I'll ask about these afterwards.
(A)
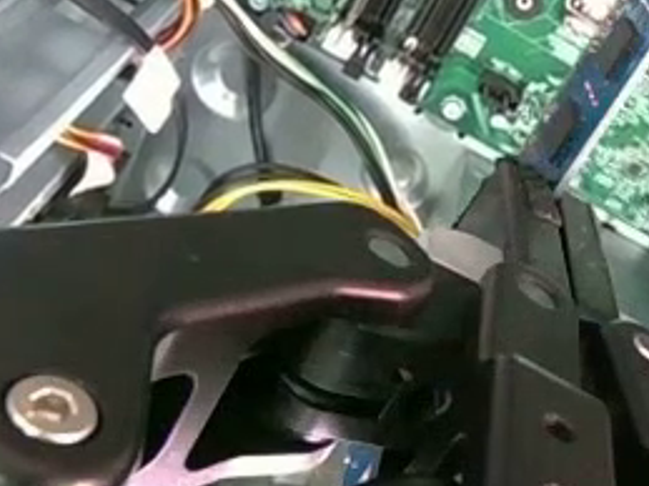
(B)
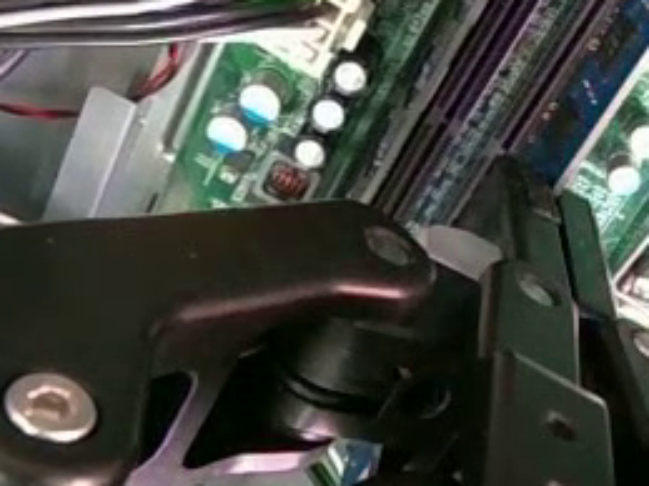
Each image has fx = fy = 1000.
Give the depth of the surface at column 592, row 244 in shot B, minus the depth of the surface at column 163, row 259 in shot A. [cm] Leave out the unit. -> 5.1
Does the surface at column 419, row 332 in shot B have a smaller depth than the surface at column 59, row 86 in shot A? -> yes
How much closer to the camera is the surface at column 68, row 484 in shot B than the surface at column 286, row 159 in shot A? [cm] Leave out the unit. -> 29.6
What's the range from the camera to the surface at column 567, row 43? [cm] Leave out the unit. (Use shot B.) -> 17.7
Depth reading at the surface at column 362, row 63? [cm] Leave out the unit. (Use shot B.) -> 18.1
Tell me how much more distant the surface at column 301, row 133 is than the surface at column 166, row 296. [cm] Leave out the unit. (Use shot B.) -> 9.8
